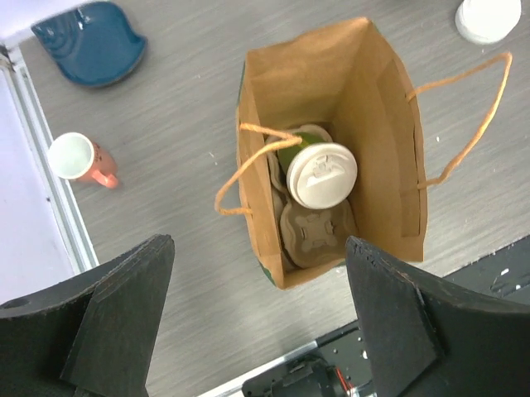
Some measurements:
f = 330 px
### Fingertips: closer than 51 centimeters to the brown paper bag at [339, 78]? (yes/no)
yes

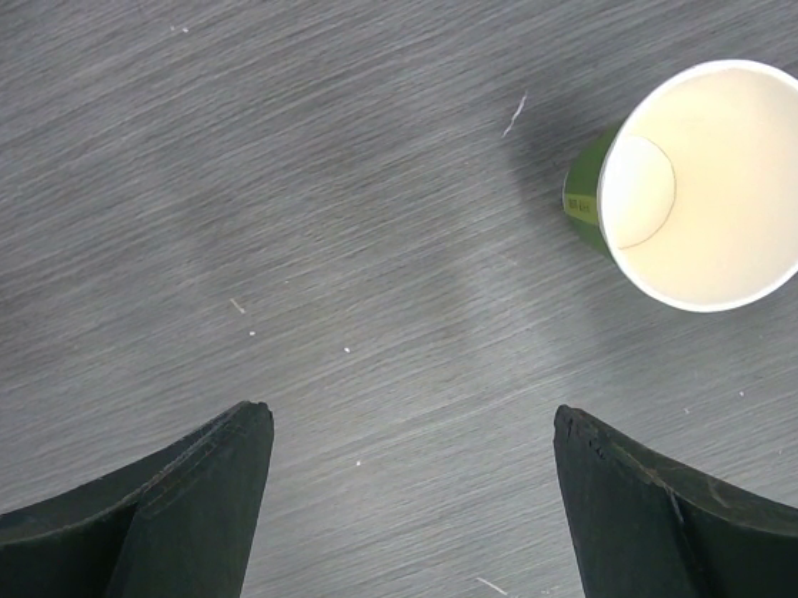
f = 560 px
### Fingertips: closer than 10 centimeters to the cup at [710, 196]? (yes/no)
no

